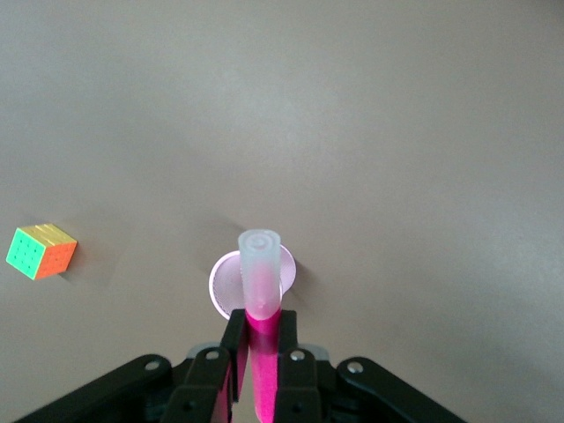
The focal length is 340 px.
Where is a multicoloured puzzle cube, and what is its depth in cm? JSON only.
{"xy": [41, 250], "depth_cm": 50.4}
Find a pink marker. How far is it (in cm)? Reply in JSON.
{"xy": [259, 244], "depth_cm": 13.0}
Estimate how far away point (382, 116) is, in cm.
43.3
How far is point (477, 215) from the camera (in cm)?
41.9
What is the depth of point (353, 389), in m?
0.10
